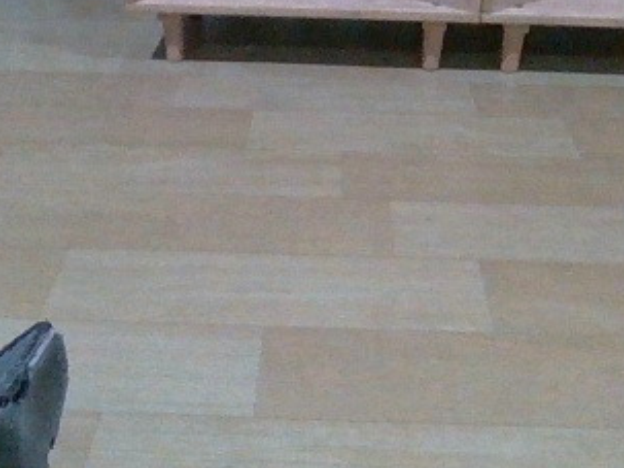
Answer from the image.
- Tell me the distance from the camera to the pale plank floor at (x=320, y=219). Roughly is fine. Say it as you would aloud.
- One hundred four centimetres
- Which of the point at (x=95, y=419) or the point at (x=262, y=281) is the shorter distance from the camera?
- The point at (x=95, y=419)
- Using depth, how far is the point at (x=225, y=322) from the point at (x=583, y=114)? Roughly is fine. Say it as you would aloud.
- Seventy-two centimetres
